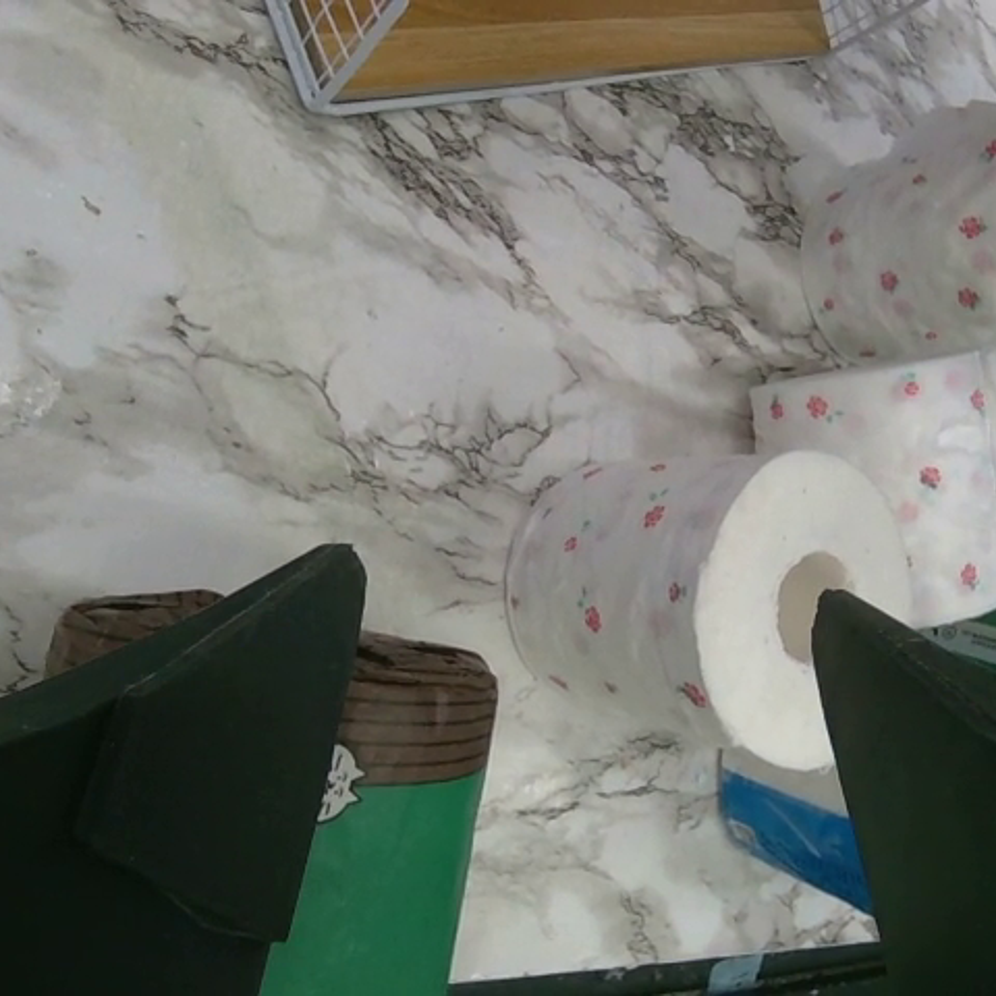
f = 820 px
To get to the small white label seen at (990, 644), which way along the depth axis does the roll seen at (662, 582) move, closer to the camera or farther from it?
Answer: Farther.
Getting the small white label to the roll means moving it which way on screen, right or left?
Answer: Left.
